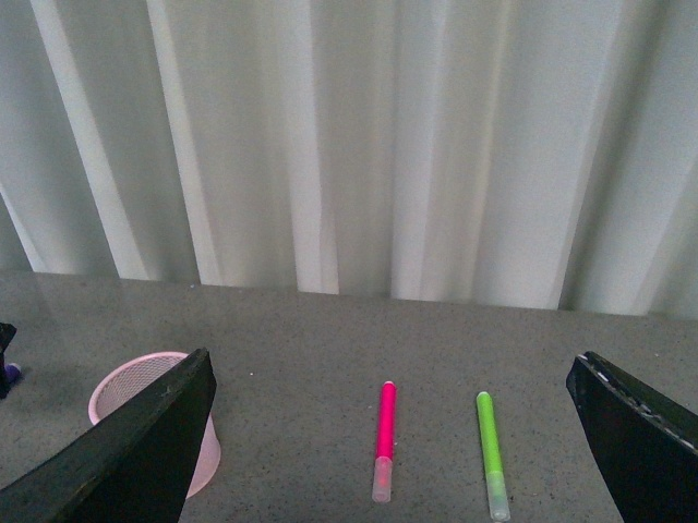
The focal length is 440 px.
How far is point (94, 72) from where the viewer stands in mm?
538

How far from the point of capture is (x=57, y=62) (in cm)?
52.3

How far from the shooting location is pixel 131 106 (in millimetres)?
578

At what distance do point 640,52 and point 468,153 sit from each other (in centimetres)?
20.4

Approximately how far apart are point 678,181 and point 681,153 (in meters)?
0.032

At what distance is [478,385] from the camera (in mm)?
483

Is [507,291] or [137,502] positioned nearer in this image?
[137,502]

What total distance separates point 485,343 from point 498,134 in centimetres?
26.1

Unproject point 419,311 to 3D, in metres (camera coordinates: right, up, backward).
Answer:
(0.098, -0.062, -0.608)

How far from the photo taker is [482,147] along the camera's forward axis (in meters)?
0.547

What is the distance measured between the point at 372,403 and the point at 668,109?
1.496 feet

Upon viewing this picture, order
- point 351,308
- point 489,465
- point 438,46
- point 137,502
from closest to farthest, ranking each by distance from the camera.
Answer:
point 137,502 < point 489,465 < point 438,46 < point 351,308

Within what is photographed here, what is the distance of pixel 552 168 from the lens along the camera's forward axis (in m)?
0.515

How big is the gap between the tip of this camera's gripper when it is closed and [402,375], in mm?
415

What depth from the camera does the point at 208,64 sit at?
1.687ft

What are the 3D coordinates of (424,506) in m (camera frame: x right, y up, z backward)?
(0.064, -0.202, -0.364)

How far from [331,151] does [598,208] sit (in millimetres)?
358

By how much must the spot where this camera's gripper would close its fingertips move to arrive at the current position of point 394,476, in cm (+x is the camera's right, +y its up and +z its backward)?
(3.3, -16.7, -28.9)

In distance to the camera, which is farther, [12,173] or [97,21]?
[12,173]

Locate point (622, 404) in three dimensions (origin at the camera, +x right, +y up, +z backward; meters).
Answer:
(0.052, -0.026, -0.082)

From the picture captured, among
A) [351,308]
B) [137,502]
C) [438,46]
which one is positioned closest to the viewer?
[137,502]

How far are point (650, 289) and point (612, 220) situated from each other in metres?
0.112

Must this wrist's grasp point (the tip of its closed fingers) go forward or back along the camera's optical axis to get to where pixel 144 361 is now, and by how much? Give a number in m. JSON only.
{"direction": "forward", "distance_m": 0.274}

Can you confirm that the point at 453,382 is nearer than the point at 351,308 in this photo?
Yes

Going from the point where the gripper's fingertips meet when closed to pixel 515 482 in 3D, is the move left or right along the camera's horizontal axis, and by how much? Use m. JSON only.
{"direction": "right", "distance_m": 0.139}

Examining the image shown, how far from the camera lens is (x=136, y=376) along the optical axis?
375 mm

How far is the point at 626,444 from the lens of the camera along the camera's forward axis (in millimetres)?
81
